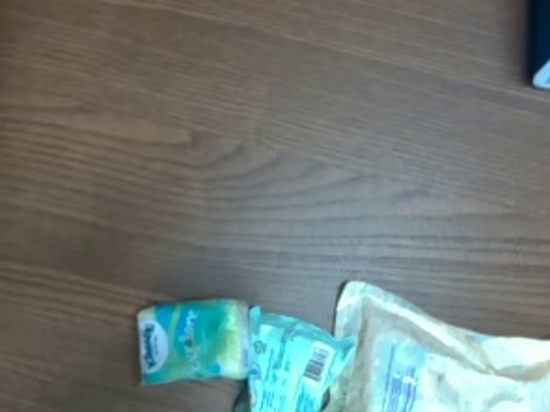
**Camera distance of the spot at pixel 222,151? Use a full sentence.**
In camera coordinates, the spot at pixel 222,151 has a depth of 0.46 m.

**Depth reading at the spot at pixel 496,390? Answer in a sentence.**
The distance between the camera and the spot at pixel 496,390 comes out to 0.43 m.

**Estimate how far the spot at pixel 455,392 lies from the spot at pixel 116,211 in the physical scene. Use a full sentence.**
The straight-line distance between the spot at pixel 116,211 and the spot at pixel 455,392 is 0.28 m.

